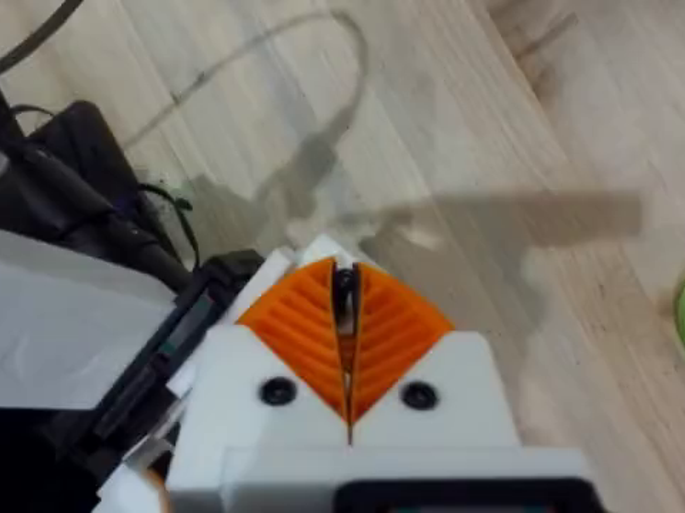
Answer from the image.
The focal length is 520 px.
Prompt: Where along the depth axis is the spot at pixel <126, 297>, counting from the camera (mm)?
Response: 180

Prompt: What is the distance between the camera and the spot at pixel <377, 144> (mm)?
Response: 376

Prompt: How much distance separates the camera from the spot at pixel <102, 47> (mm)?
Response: 411

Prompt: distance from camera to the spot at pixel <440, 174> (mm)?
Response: 370

